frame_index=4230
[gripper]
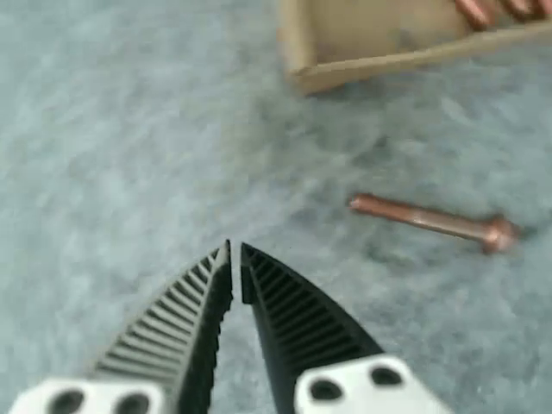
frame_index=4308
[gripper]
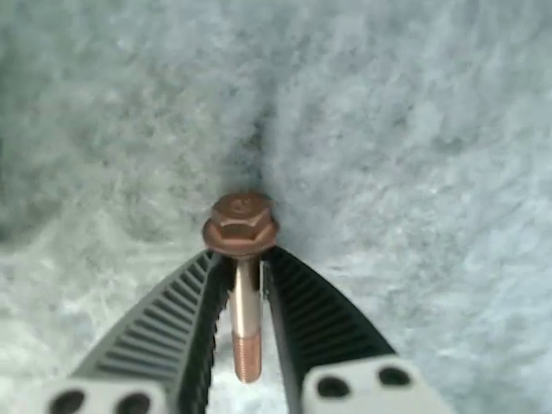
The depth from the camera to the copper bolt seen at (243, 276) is 12 cm.
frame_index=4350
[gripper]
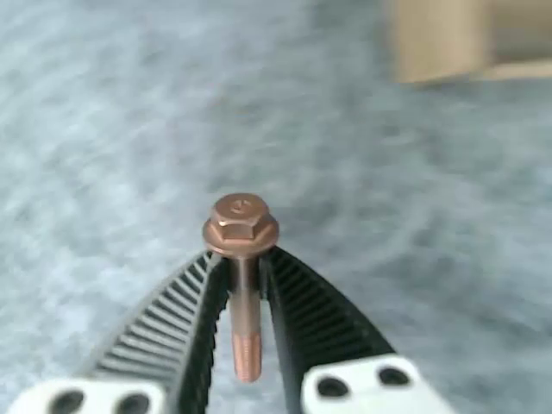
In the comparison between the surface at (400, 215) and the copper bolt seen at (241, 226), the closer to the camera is the copper bolt seen at (241, 226).
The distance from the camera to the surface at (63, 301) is 15 cm.
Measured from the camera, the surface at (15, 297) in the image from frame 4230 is 21 cm away.
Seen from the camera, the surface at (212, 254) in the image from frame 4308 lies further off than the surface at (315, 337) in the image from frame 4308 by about 3 cm.
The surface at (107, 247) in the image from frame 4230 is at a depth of 20 cm.
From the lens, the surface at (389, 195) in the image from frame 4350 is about 13 cm away.
